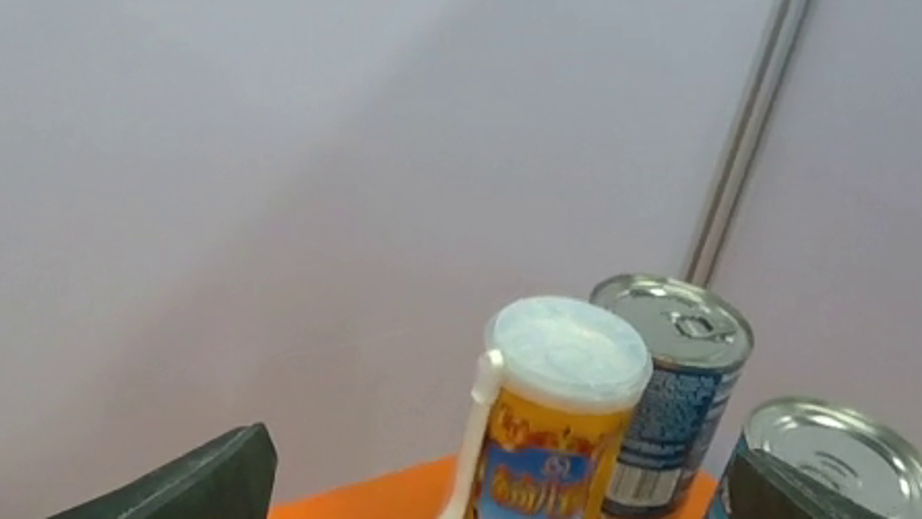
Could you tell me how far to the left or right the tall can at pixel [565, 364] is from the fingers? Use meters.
Right: 0.022 m.
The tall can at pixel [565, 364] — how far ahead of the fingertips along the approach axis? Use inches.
4.4 in.
